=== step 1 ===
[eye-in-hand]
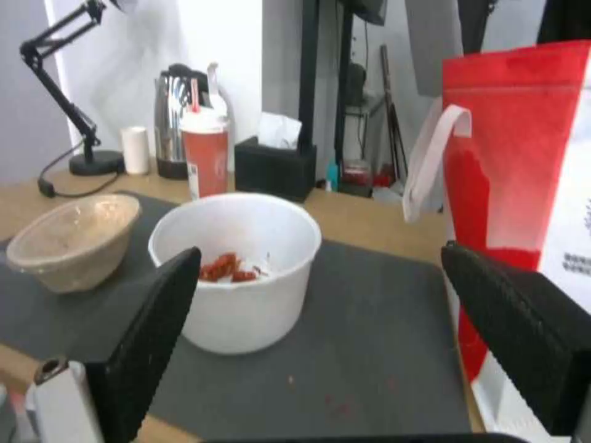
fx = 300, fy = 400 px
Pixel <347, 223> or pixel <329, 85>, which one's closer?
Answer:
Pixel <347, 223>
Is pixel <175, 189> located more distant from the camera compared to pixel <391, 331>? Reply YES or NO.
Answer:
YES
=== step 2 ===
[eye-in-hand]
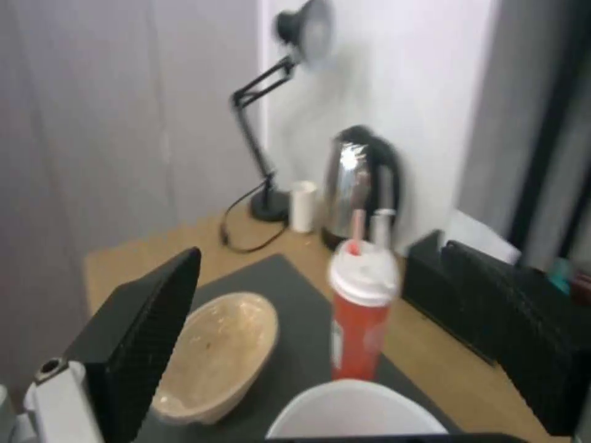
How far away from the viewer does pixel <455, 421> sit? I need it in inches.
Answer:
17.7 inches
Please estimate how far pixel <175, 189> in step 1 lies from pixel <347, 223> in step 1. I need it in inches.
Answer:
18.5 inches
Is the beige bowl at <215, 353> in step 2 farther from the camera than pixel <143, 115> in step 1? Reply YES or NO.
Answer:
NO
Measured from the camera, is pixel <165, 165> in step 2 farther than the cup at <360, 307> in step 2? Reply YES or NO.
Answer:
YES
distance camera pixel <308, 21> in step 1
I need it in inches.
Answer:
34.9 inches
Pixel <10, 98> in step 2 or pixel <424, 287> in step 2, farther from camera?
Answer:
Pixel <10, 98> in step 2
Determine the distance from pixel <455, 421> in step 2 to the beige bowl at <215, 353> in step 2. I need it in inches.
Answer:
15.1 inches
